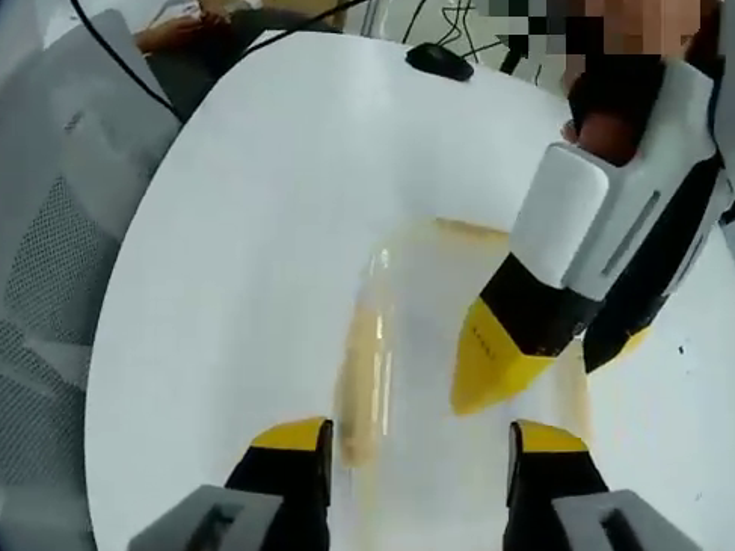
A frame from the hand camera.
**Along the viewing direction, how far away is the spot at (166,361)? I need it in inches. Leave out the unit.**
6.9

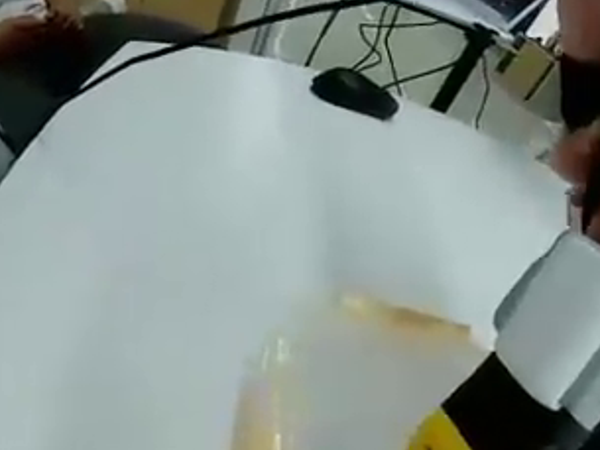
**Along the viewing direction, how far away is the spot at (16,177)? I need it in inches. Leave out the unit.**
10.4

